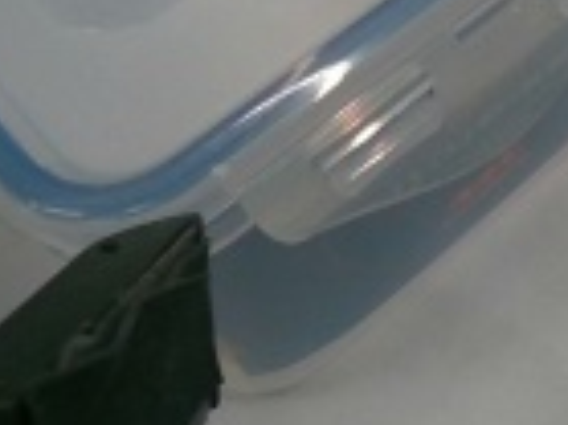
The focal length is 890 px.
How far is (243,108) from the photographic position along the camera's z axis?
11.5 cm

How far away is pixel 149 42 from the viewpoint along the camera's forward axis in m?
0.125

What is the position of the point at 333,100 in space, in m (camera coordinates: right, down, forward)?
(0.007, -0.014, 0.115)

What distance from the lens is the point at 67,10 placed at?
133 millimetres

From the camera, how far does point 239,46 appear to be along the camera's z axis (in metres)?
0.120

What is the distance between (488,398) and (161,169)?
7.6 cm

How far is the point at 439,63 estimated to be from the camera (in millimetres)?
122

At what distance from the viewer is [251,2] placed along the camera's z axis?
0.124 metres

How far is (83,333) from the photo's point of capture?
76 mm

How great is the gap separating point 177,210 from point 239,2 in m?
0.034

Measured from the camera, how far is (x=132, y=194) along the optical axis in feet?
0.356

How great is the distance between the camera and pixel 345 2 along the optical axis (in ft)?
0.395

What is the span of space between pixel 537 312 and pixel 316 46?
0.073 metres

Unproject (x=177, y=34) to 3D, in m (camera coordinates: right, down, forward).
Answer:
(-0.013, -0.024, 0.125)

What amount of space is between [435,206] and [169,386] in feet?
0.306

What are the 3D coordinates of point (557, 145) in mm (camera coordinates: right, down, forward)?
(56, -14, 177)

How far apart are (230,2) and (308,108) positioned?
22 mm
